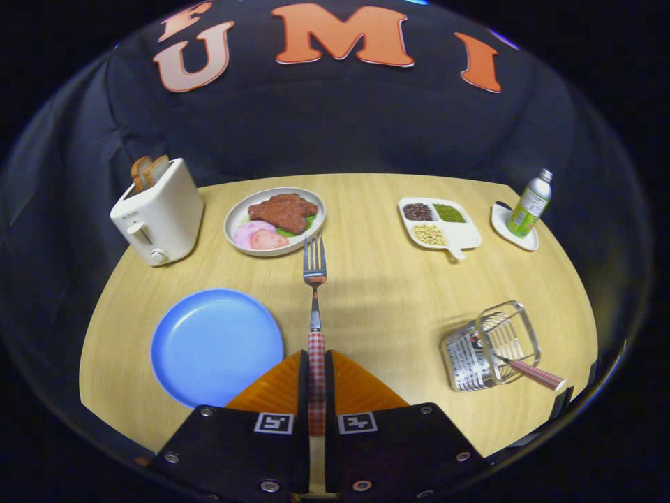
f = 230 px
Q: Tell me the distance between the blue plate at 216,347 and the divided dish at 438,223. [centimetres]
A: About 46.4 centimetres
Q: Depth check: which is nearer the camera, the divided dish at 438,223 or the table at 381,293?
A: The table
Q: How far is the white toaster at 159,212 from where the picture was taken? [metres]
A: About 0.300 metres
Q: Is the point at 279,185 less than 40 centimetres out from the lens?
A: No
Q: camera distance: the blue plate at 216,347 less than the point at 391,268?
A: Yes
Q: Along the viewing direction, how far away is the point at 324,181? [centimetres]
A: About 58.6 centimetres
